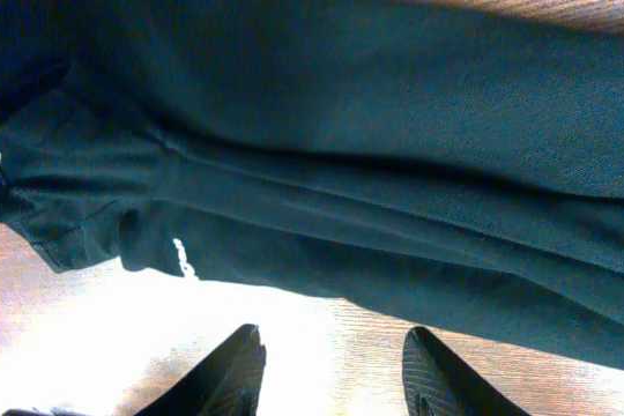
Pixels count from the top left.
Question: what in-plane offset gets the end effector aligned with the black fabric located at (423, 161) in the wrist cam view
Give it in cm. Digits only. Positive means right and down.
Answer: [3.7, -2.5]

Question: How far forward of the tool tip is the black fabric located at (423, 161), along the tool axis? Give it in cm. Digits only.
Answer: 7.4

